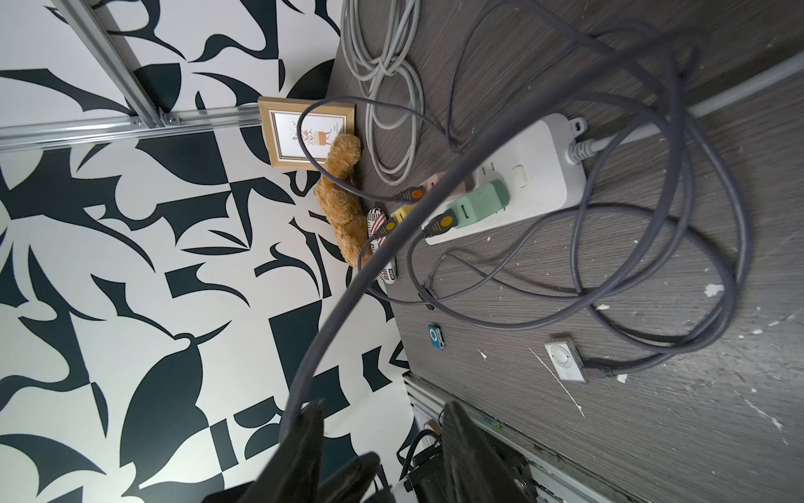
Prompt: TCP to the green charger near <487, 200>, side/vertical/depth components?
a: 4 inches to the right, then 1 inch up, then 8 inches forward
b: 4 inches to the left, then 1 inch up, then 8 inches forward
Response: a

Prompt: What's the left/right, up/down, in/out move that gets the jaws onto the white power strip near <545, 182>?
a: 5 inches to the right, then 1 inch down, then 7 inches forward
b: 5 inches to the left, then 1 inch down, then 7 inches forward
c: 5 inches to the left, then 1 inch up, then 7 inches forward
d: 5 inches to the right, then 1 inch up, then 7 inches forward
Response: d

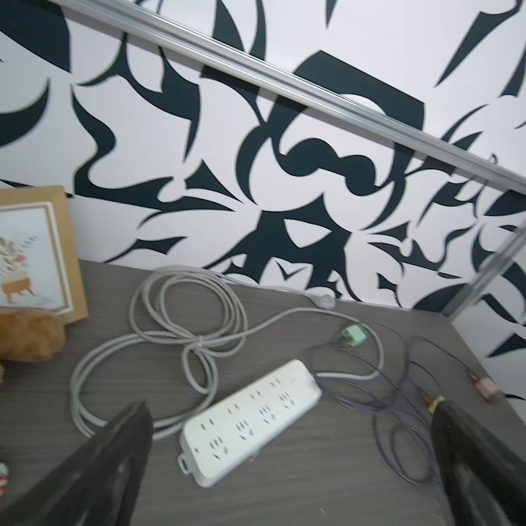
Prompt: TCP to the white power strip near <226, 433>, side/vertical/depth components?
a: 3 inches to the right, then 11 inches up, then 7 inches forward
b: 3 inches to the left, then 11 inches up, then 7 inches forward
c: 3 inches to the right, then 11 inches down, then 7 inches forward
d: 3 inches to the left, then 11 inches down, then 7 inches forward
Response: d

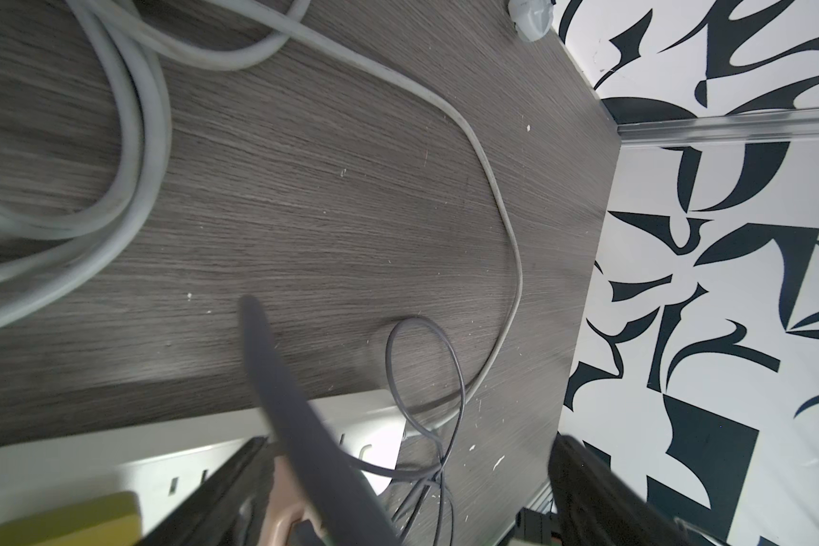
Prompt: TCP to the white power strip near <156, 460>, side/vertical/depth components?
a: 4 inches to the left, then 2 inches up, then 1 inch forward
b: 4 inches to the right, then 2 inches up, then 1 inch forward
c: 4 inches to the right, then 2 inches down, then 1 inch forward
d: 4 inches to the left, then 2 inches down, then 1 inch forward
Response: d

